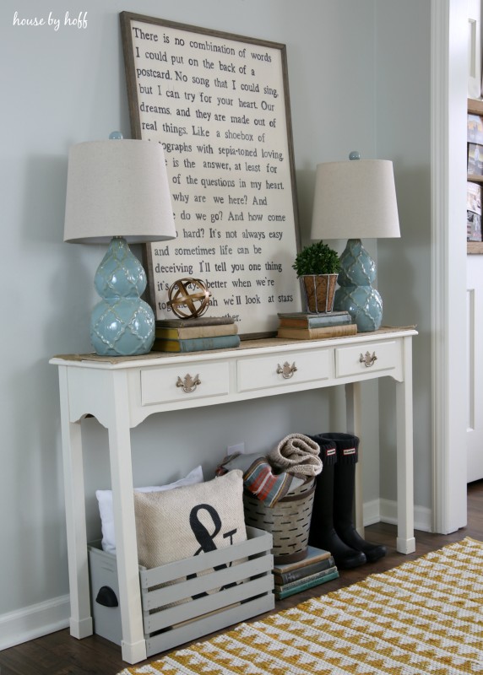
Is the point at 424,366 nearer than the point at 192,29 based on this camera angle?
No

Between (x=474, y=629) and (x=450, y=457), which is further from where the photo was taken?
(x=450, y=457)

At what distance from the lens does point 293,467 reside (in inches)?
98.0

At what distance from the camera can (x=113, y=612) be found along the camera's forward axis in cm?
213

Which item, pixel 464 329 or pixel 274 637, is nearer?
pixel 274 637

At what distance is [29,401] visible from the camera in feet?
7.20

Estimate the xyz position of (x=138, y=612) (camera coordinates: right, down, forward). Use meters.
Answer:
(-0.27, 0.72, 2.03)

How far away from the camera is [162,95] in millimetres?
2426

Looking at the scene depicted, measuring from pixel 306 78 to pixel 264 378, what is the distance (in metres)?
1.26

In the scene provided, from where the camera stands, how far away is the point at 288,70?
284cm

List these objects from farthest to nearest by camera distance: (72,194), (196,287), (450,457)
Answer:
1. (450,457)
2. (196,287)
3. (72,194)

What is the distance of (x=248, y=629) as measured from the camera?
2.17 meters

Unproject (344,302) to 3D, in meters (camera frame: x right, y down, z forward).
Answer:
(0.36, -0.12, 2.72)

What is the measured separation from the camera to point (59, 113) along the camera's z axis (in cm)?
223

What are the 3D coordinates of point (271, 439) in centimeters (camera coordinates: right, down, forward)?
(11, 37, 283)

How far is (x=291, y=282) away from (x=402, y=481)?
32.5 inches

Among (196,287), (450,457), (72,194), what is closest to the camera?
(72,194)

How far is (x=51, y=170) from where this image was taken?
221 cm

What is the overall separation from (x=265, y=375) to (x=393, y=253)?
3.49 feet

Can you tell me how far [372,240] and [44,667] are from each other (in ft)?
6.57

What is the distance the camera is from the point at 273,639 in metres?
2.09

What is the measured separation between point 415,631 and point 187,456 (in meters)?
0.89

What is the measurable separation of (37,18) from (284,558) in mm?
1771
